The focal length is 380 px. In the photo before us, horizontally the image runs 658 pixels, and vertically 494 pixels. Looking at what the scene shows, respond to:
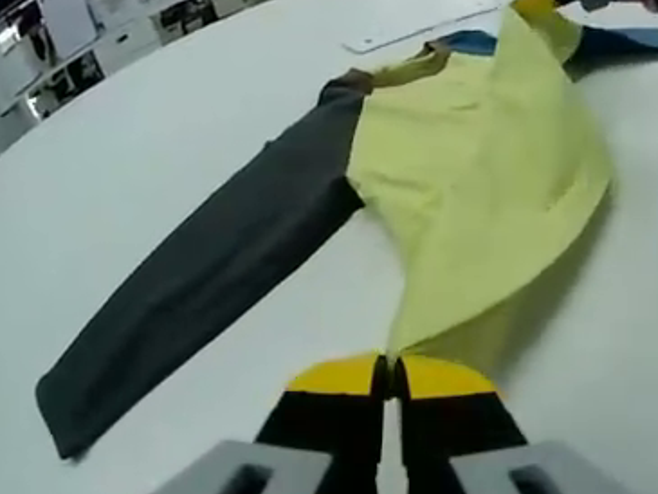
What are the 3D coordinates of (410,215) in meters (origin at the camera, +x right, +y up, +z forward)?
(0.053, 0.020, 0.244)

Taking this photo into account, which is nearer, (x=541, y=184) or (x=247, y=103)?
(x=541, y=184)

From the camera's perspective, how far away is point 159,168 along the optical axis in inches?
15.50

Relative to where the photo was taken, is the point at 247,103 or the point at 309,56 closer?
the point at 247,103

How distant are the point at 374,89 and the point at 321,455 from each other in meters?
0.363

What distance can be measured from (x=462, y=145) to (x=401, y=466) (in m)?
0.235

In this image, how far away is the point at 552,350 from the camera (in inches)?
6.60

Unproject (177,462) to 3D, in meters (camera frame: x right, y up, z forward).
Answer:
(-0.091, -0.127, 0.183)

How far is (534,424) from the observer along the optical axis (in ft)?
0.488

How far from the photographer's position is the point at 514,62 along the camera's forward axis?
0.842 ft

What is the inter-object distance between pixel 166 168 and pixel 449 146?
29.5 centimetres

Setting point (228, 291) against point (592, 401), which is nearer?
point (592, 401)

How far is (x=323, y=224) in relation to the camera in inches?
10.49

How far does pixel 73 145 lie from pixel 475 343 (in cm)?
68.8

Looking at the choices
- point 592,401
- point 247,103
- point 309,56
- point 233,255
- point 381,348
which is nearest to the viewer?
point 592,401

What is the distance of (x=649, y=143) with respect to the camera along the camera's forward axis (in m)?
0.228

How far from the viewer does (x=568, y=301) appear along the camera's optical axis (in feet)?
0.589

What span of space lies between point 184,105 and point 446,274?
47.3cm

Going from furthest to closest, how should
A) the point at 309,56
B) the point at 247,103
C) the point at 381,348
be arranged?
the point at 309,56
the point at 247,103
the point at 381,348

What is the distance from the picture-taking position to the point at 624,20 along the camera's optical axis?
38.5cm

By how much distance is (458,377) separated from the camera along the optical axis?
95mm

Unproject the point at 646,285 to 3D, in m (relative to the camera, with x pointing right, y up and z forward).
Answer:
(0.183, -0.031, 0.166)

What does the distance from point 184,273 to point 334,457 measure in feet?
0.758
